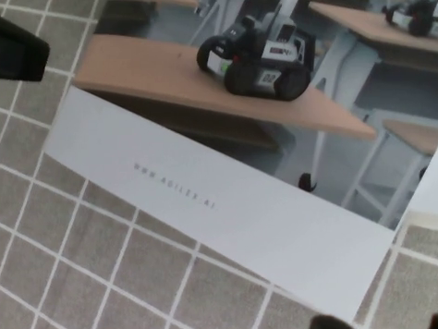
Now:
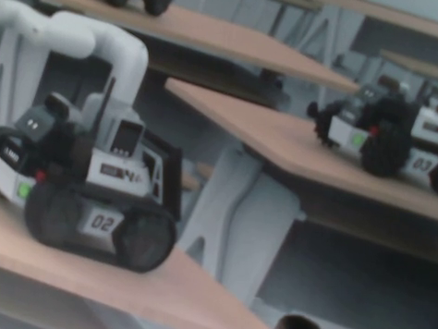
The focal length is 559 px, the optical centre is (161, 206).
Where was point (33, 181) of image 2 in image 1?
[231, 61]
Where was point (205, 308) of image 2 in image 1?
[326, 113]
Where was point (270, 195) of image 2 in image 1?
[362, 52]
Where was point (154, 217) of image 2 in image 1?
[298, 71]
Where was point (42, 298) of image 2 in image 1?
[232, 121]
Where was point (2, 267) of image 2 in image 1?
[209, 110]
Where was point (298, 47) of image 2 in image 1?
out of view
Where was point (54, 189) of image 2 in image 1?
[243, 63]
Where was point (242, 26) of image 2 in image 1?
out of view
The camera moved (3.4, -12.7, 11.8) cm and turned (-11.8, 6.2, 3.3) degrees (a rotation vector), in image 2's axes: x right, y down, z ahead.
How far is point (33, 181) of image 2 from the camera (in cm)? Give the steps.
In image 1: (231, 61)
Lens distortion: small
With the camera's turn undone = (231, 61) rotated by (11.8, -6.2, -3.3) degrees = (161, -72)
Parallax in y = -72 - 181 = -253 px
Pixels from centre = -72 - 206 = -278 px
Depth = (focal length * move down - pixels from centre * move ahead) / parallax = (559 * (-12.7) - (-278) * 11.8) / (-253) = (-7099.3 - (-3280.4)) / (-253) = -3818.9 / (-253) = 15.1 cm
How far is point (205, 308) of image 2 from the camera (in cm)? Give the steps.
In image 1: (326, 113)
Lens distortion: small
With the camera's turn undone = (326, 113) rotated by (11.8, -6.2, -3.3) degrees = (260, -15)
Parallax in y = -15 - 308 = -323 px
Pixels from centre = -15 - 206 = -221 px
Depth = (focal length * move down - pixels from centre * move ahead) / parallax = (559 * (-12.7) - (-221) * 11.8) / (-323) = (-7099.3 - (-2607.8)) / (-323) = -4491.5 / (-323) = 13.9 cm
